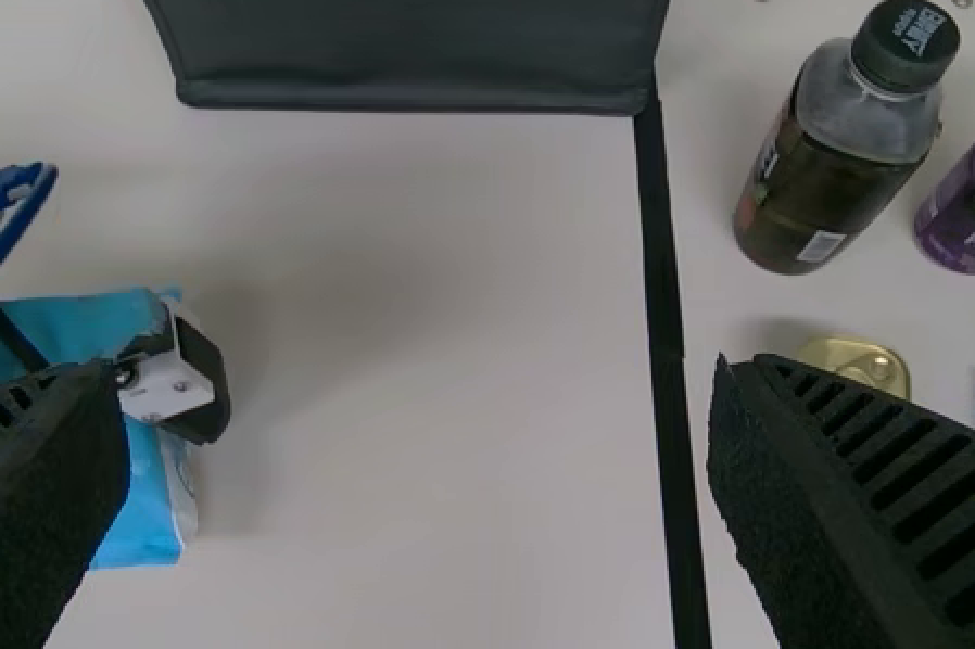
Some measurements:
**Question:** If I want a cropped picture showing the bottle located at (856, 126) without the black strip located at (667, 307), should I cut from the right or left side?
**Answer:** left

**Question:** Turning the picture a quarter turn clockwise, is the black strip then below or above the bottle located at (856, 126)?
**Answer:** above

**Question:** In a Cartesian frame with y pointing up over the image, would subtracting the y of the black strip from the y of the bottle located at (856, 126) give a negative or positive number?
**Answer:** positive

